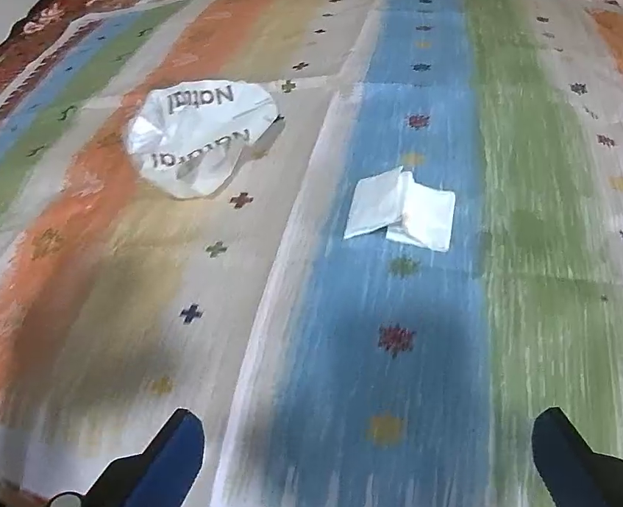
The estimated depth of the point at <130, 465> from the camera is 8.1 centimetres.
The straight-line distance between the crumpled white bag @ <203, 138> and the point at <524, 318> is 28.8 centimetres.
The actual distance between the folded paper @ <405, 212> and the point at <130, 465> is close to 26.6 centimetres.
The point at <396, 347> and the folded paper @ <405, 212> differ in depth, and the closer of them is the point at <396, 347>.
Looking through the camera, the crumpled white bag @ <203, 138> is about 37.0 centimetres away.
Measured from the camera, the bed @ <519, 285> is 28.7 centimetres away.
